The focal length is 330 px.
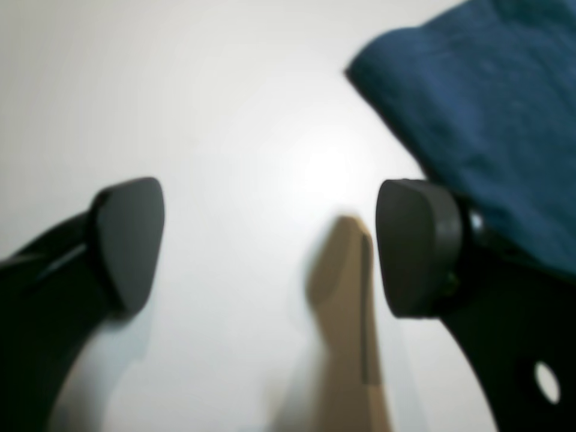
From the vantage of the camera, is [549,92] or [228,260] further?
[549,92]

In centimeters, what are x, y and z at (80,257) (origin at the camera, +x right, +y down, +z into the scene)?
(-4.3, 0.9, 6.5)

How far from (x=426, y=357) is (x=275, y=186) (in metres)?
0.092

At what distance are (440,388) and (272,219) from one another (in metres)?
0.094

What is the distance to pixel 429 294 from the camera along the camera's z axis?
0.075 meters

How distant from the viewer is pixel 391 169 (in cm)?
14.6

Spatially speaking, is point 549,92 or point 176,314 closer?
point 176,314

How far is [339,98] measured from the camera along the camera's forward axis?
149mm

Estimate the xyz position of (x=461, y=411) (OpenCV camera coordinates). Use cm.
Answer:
(6.8, 7.7, 12.9)

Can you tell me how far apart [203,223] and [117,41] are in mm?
87

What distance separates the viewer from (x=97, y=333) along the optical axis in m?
0.113

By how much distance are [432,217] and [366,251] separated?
67 millimetres

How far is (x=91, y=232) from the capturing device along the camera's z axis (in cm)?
6.6

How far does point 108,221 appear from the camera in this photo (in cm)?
7.0

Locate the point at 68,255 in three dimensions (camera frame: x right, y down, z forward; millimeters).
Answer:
(-44, 8, 63)

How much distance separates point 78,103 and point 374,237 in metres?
0.133

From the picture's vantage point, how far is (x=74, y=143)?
0.125m

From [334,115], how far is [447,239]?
93mm

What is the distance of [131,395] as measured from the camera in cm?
11.1

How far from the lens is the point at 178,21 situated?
14.3 centimetres
